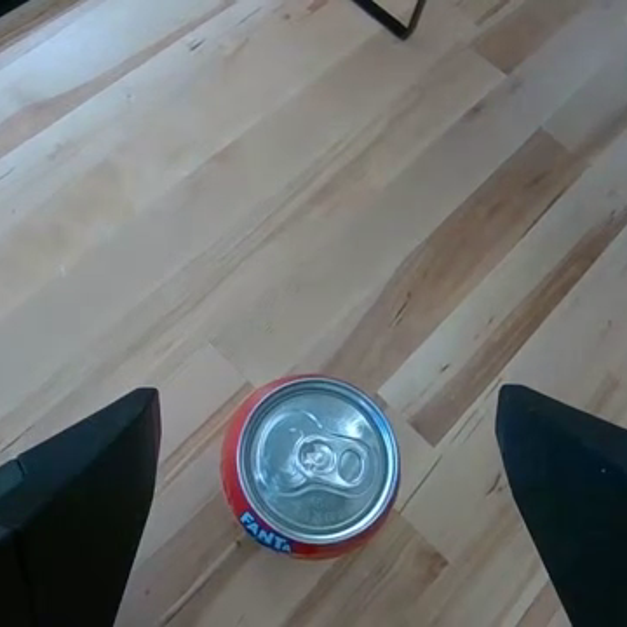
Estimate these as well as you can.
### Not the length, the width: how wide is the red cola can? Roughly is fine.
6 cm

